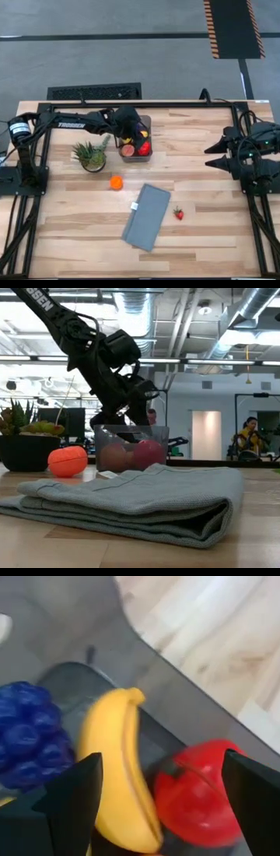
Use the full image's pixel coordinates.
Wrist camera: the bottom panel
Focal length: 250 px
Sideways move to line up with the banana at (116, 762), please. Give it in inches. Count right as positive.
-0.8

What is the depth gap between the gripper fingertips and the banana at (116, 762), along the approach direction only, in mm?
16

